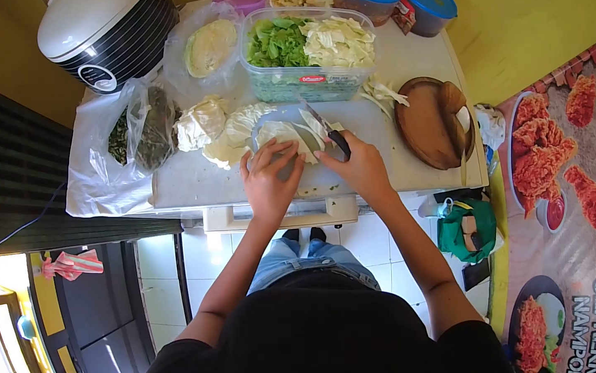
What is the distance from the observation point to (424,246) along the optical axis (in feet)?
1.202

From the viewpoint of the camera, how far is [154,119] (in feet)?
1.274

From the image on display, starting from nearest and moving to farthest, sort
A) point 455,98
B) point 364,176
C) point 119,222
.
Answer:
1. point 364,176
2. point 455,98
3. point 119,222

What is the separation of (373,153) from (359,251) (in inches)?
43.37

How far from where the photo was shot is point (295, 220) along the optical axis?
1.524ft

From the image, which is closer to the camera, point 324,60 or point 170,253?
point 324,60

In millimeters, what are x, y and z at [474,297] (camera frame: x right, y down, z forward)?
(1199, 732, 1302)

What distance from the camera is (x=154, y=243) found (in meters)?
1.253

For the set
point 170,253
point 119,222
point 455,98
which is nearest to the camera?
point 455,98

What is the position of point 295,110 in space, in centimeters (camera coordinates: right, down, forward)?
(-0.4, -13.6, 44.3)

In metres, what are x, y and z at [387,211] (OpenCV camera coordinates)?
(0.135, 0.036, 0.368)

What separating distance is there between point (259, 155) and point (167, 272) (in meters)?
1.193

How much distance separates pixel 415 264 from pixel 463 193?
1.192 meters

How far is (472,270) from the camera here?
1.336 metres

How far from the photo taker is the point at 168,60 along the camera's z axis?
39.5cm

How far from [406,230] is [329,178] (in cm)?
15.8

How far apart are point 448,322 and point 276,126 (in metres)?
0.404

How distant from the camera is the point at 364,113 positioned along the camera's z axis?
1.478 feet

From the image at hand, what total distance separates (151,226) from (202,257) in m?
0.378

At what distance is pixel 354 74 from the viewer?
0.356 m

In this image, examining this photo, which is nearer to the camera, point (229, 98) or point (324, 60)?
point (324, 60)

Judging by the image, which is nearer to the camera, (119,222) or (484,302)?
(119,222)

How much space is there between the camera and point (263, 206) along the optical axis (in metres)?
0.392
